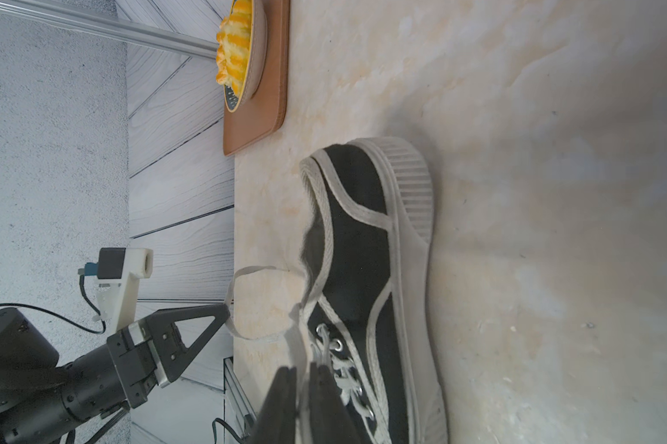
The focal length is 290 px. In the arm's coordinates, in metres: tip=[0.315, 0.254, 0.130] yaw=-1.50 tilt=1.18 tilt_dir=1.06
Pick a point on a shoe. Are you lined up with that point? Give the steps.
Shoe: at (367, 183)
Going straight down, the gripper lands at: (513, 322)
Error right in the picture ≈ -0.048 m
Error up in the picture ≈ 0.069 m
Picture right, in the arm's axes = (cos(yaw), sin(yaw)) = (cos(-1.50), sin(-1.50)) = (0.071, -0.997)
Picture up, in the arm's axes = (-sin(yaw), cos(yaw)) = (0.997, 0.071)
Move = error right * picture right + error up * picture up = -0.048 * (0.071, -0.997) + 0.069 * (0.997, 0.071) = (0.065, 0.053) m
Target = tip + move = (0.315, 0.254) + (0.065, 0.053) = (0.380, 0.307) m
Length of the move = sqrt(0.065^2 + 0.053^2) = 0.084 m
Lined up (within 0.02 m)? 0.084 >= 0.02, so no
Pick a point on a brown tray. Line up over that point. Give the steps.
Brown tray: at (255, 120)
Going straight down, the gripper lands at: (513, 322)
Error right in the picture ≈ -0.379 m
Error up in the picture ≈ 0.210 m
Picture right, in the arm's axes = (cos(yaw), sin(yaw)) = (cos(-1.50), sin(-1.50)) = (0.071, -0.997)
Picture up, in the arm's axes = (-sin(yaw), cos(yaw)) = (0.997, 0.071)
Move = error right * picture right + error up * picture up = -0.379 * (0.071, -0.997) + 0.210 * (0.997, 0.071) = (0.182, 0.393) m
Target = tip + move = (0.315, 0.254) + (0.182, 0.393) = (0.497, 0.647) m
Length of the move = sqrt(0.182^2 + 0.393^2) = 0.433 m
Lined up before moving (within 0.02 m)? 0.433 >= 0.02, so no
